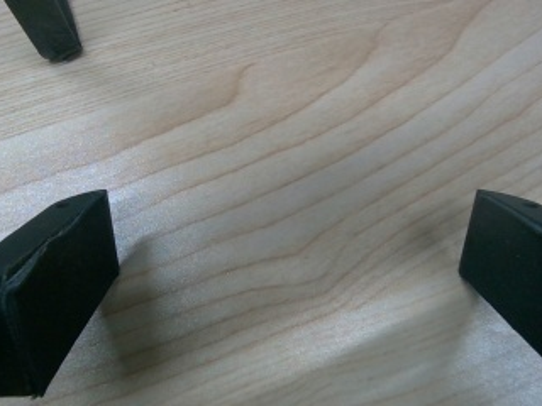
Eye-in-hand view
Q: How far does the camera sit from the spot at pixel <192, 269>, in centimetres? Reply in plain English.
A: The camera is separated from the spot at pixel <192, 269> by 13.0 centimetres.
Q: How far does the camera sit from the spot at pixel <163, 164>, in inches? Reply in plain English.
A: In this image, the depth of the spot at pixel <163, 164> is roughly 5.5 inches.
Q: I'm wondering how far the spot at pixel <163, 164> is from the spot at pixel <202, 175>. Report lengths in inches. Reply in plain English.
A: The distance from the spot at pixel <202, 175> to the spot at pixel <163, 164> is 0.6 inches.
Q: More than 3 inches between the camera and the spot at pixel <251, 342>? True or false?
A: True
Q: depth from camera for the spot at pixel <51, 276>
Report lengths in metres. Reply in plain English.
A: The spot at pixel <51, 276> lies at roughly 0.070 metres from the camera.
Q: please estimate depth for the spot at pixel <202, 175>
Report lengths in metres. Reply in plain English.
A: From the viewpoint of this photo, the spot at pixel <202, 175> is 0.140 metres away.
